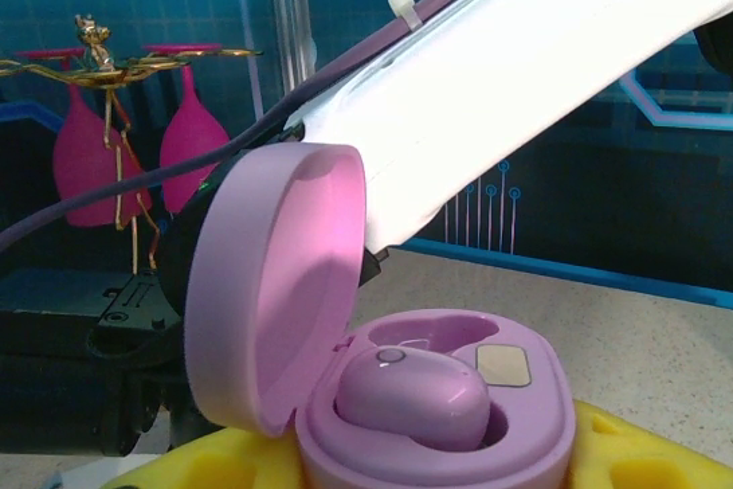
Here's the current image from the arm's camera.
Measure the lilac earbud for me, longest side.
Answer:
2.0 cm
How far from the camera would you say the lilac earbud is?
Answer:
6.4 cm
